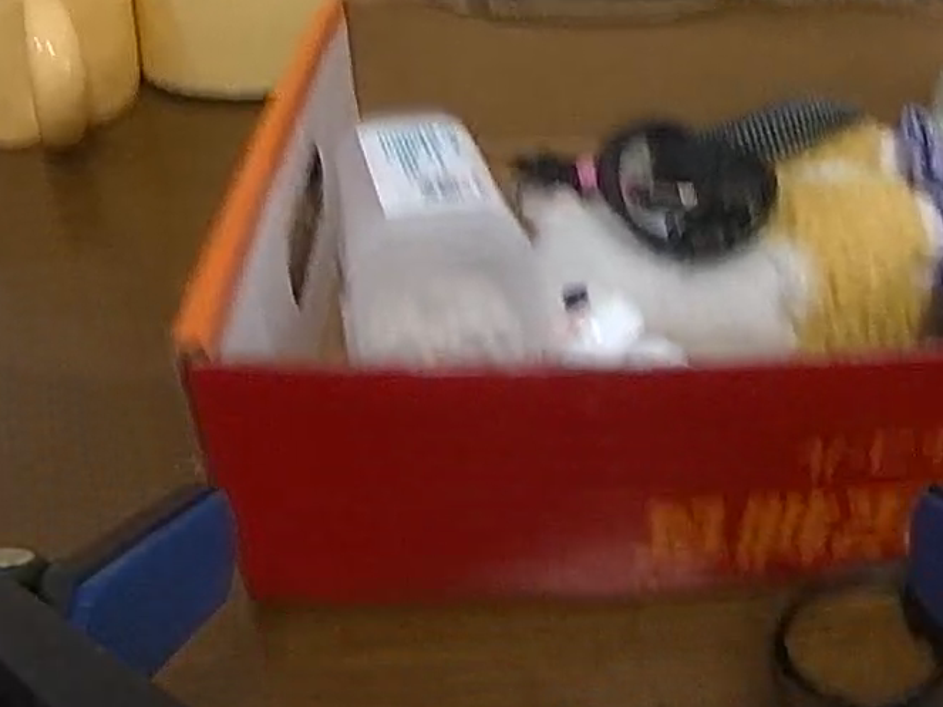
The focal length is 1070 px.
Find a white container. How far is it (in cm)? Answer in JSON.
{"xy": [443, 278], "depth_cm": 24.2}
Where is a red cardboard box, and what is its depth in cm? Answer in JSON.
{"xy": [364, 484], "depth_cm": 20.0}
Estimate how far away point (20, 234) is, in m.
0.364
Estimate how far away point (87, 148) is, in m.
0.426
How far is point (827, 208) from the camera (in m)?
0.269
